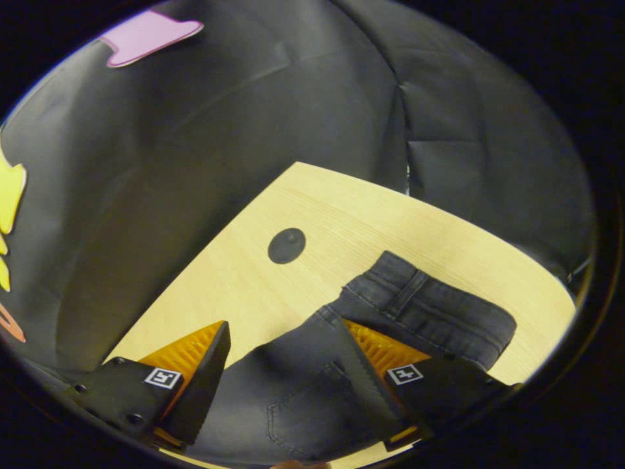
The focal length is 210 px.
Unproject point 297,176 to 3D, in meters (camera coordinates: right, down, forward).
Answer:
(-0.026, -0.121, 0.373)

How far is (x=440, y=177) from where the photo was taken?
64.5cm

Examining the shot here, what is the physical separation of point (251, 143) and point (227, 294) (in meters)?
0.296

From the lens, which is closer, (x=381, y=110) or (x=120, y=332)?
(x=120, y=332)

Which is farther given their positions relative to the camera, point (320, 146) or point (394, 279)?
point (320, 146)

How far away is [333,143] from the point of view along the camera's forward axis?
1.419ft

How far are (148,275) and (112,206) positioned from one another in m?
0.170

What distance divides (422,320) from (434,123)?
26.01 inches

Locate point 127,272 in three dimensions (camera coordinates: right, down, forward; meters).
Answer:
(-0.324, 0.077, 0.258)

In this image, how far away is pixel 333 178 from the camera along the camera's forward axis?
325mm

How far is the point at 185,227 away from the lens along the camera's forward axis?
0.317m

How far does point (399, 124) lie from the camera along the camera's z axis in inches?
19.65

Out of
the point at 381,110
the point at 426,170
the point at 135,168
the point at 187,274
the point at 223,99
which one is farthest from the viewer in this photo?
the point at 426,170

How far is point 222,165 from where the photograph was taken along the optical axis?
1.055 ft

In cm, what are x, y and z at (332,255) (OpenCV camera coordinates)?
(2.3, 2.7, 23.2)

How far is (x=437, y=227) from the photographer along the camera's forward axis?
195mm

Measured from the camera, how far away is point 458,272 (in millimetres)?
156

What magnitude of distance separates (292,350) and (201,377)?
0.343 ft

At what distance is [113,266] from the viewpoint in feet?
0.757

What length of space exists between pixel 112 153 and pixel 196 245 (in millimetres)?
250

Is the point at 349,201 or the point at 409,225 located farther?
the point at 349,201

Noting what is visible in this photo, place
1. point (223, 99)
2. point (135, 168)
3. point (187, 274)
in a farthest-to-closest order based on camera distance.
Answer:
1. point (187, 274)
2. point (223, 99)
3. point (135, 168)

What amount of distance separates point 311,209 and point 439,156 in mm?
597
